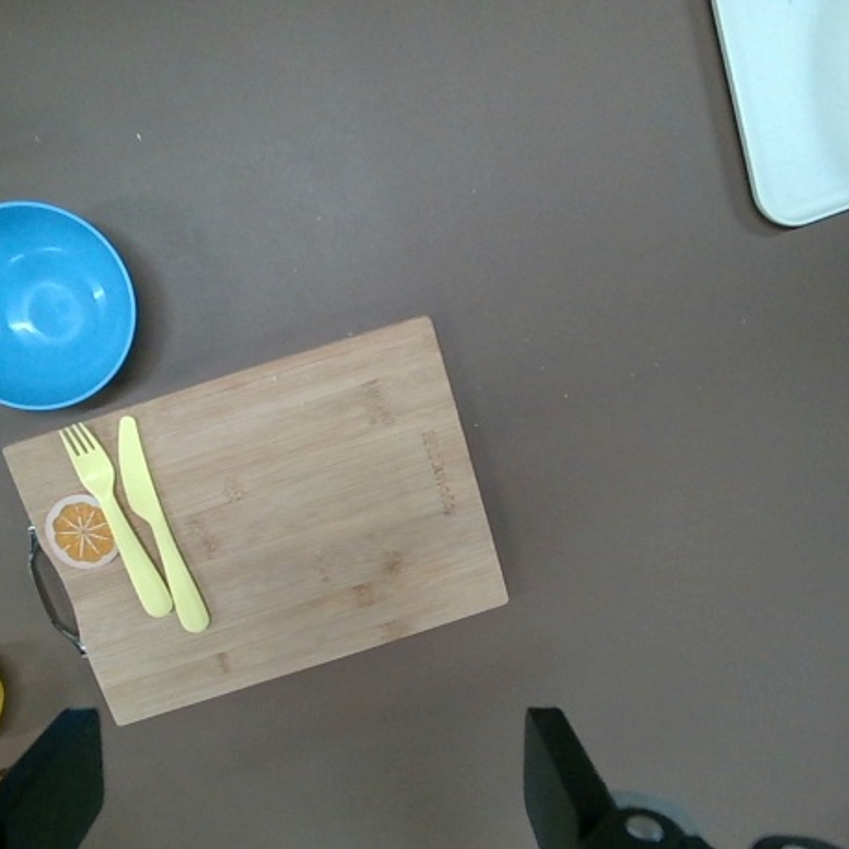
Query: quick check: the orange at (80, 536) left or right of the tool tip
Result: Left
Query: Say whether the yellow knife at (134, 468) is less than 79 cm from the pincer tips. Yes or no?
Result: Yes
Query: How far should I advance the hand so its fingertips are level with the orange at (80, 536)?
Result: 36.7 cm
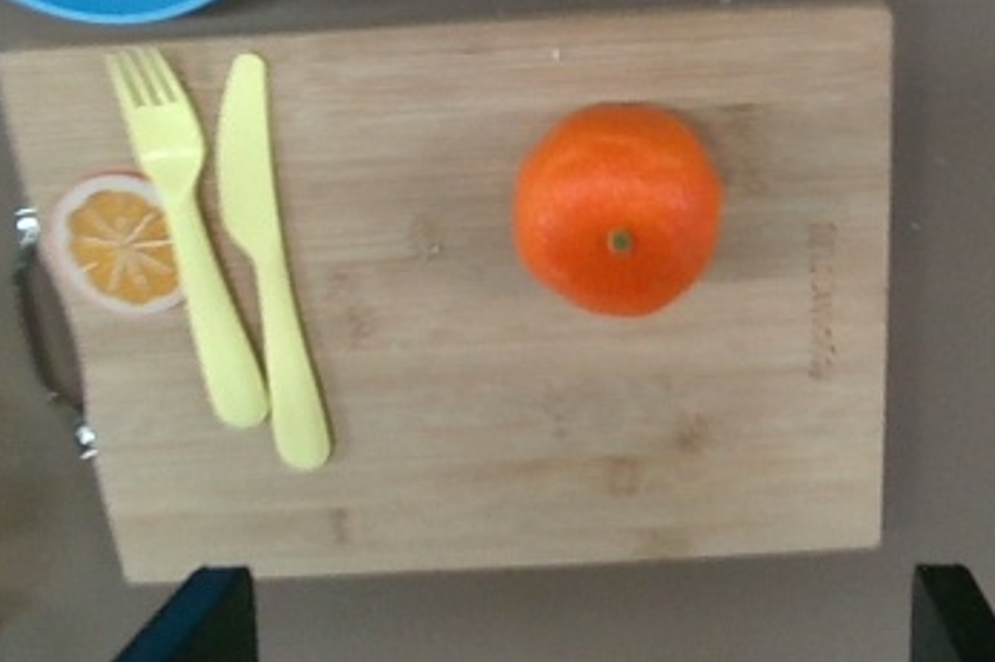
Query: quick check: the yellow knife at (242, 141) left or right of the tool tip
Result: Left
Query: Say whether the orange at (620, 193) is less than 40 cm from the pincer tips. Yes or no?
Result: Yes
Query: How far should I advance the hand so its fingertips are level with the yellow knife?
Result: 25.2 cm
